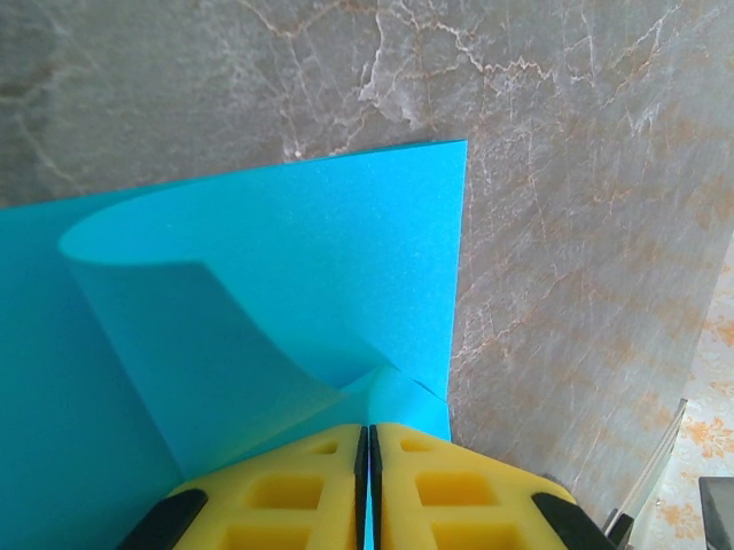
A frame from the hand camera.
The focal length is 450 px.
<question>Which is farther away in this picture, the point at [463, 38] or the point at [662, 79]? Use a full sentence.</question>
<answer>Of the pair the point at [463, 38] and the point at [662, 79], the one farther out is the point at [662, 79].</answer>
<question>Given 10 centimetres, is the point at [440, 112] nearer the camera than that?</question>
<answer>Yes</answer>
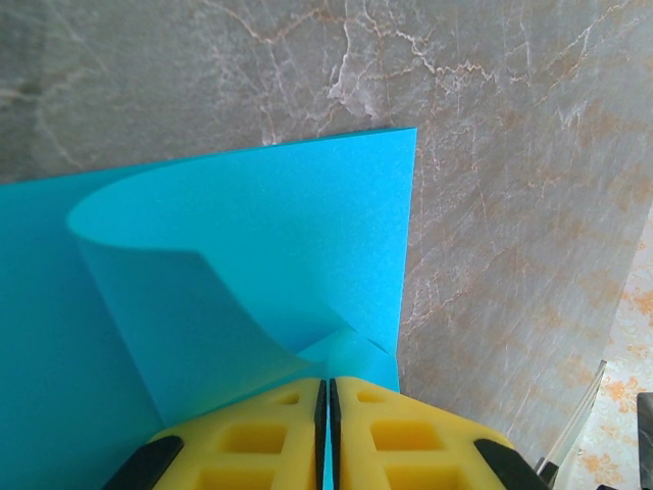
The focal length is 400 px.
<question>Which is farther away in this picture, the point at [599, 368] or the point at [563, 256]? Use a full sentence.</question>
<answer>Of the pair the point at [599, 368] and the point at [563, 256], the one farther out is the point at [599, 368].</answer>
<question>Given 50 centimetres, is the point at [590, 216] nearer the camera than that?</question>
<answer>Yes</answer>
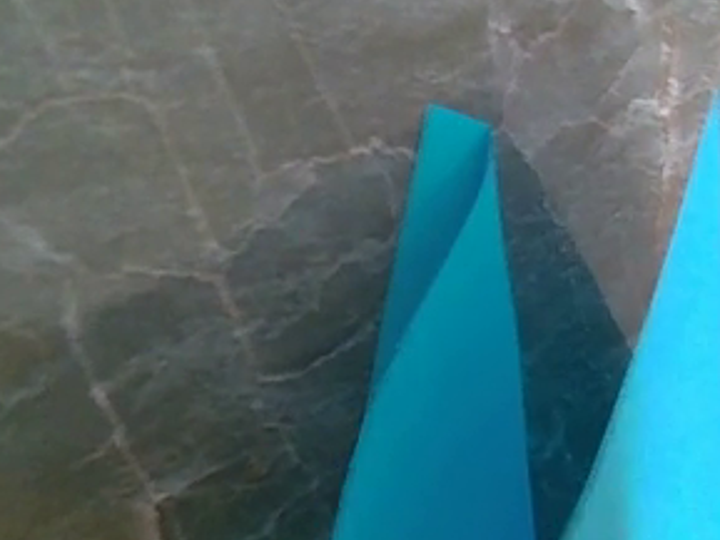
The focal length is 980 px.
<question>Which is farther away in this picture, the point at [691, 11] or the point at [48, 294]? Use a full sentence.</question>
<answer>Of the pair the point at [691, 11] and the point at [48, 294], the one farther out is the point at [691, 11].</answer>
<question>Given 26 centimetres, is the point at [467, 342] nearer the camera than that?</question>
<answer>Yes</answer>
